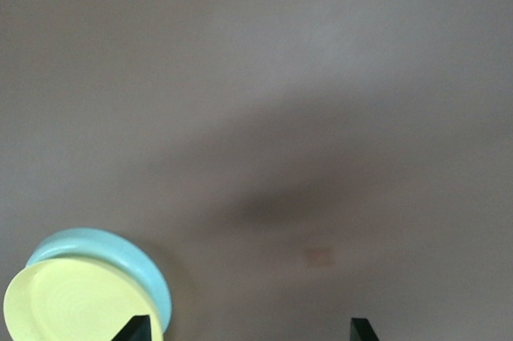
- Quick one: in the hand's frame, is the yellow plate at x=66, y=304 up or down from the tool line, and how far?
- down: 86 millimeters
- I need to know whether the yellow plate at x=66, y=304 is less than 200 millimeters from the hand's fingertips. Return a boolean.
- false
